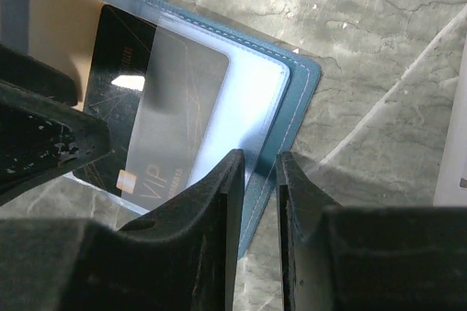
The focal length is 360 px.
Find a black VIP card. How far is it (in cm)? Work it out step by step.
Location: (155, 81)
Endpoints: (86, 92), (204, 134)
Size in the image = √((204 - 86)² + (134 - 92)²) = 125 px
Physical size ≈ 5.5 cm
Depth = focal length × physical size / size in the image = 360 × 5.5 / 125 = 15.8 cm
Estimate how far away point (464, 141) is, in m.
0.10
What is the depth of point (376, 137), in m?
0.14
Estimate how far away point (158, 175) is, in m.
0.16
